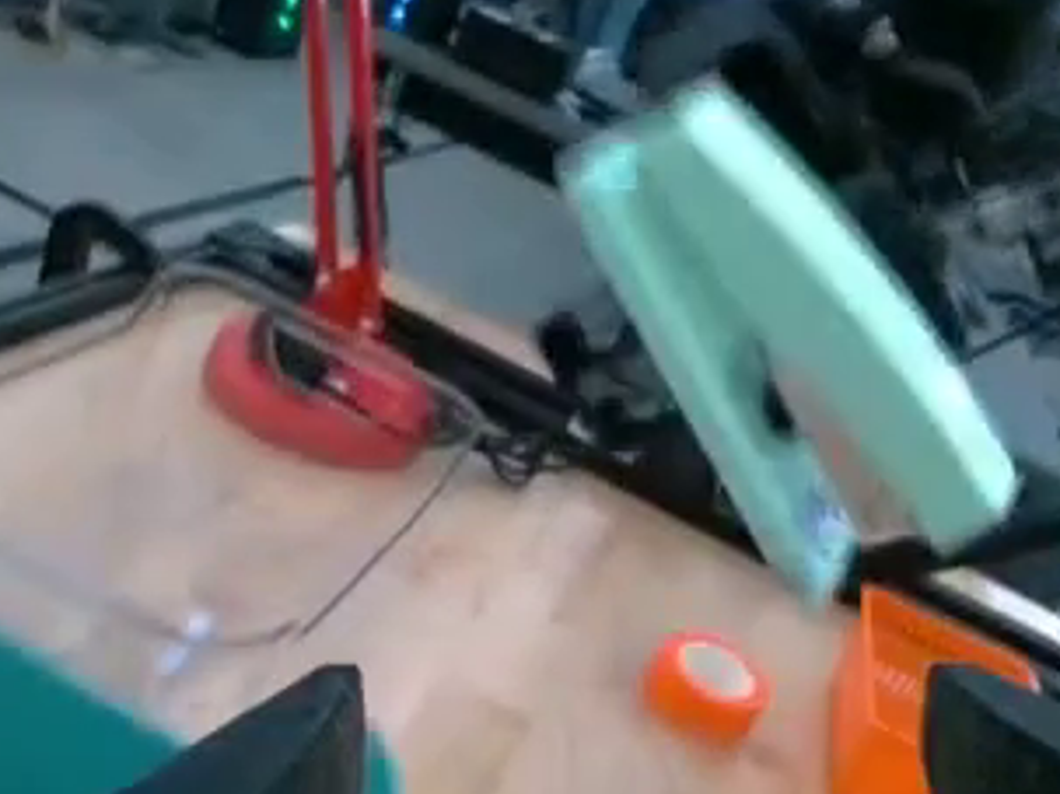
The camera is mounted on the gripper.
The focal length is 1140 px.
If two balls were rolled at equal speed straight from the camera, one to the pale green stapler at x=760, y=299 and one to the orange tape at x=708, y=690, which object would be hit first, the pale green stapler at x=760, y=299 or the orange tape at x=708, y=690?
the pale green stapler
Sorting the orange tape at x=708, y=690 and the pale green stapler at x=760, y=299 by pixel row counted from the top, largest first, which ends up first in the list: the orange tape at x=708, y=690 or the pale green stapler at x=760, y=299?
the orange tape
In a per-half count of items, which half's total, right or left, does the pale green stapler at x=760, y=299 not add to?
left
